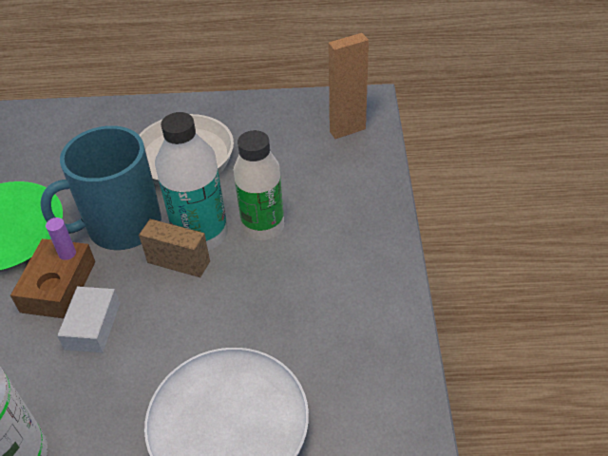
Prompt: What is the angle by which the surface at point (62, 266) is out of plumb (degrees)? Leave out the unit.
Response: 90

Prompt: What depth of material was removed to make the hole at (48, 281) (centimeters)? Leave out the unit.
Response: 1

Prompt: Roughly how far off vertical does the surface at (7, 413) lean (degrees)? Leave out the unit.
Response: 0

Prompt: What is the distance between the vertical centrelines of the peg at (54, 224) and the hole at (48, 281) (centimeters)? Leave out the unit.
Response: 4

